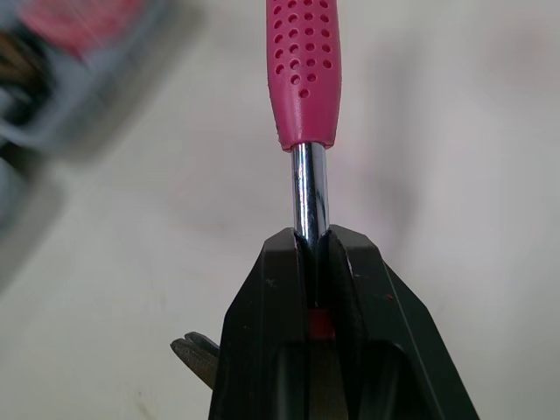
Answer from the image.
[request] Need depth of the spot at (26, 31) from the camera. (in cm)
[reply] 17.8cm
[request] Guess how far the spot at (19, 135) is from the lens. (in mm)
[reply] 157mm
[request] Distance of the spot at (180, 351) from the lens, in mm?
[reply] 89mm
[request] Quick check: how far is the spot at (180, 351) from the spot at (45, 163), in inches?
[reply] 5.1in
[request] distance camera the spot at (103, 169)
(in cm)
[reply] 16.4cm
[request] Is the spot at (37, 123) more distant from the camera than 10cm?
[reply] yes
